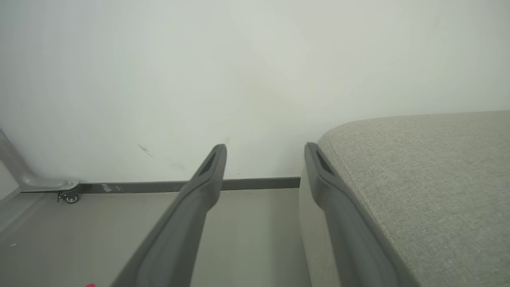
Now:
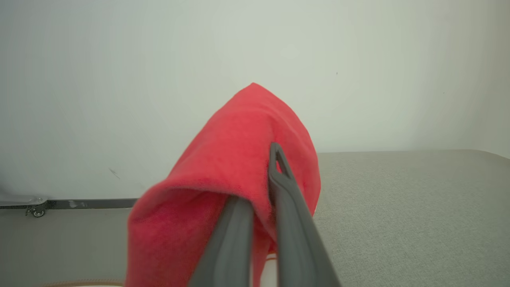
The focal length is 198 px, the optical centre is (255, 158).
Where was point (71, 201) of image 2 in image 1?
[104, 185]
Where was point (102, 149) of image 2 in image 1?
[128, 120]
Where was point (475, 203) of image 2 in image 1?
out of view
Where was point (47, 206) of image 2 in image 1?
[80, 190]
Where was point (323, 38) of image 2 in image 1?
out of view
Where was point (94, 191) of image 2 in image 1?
[127, 172]
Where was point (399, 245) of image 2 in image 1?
out of view
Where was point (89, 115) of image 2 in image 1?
[103, 73]
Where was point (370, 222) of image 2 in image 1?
out of view
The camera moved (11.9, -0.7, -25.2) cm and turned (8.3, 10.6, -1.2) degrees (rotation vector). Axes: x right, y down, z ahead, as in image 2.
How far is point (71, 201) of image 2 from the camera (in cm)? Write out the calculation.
Same point in image 1: (104, 185)
Lens distortion: too large to triangulate
Estimated depth ≈ 85.6 cm
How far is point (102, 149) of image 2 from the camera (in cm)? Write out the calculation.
Same point in image 1: (128, 120)
Lens distortion: small
Without the rotation = (128, 120) rotated by (-8.3, -10.6, 1.2) degrees = (73, 142)
Parallax in x = 73 - 102 = -29 px
Pixels from centre = 73 - 255 = -182 px
Depth = (focal length · move right - pixels from centre · move ahead) / parallax = (198 · 11.9 - (-182) · (-25.2)) / (-29) = (2356.2 - 4586.4) / (-29) = -2230.2 / (-29) = 76.9 cm
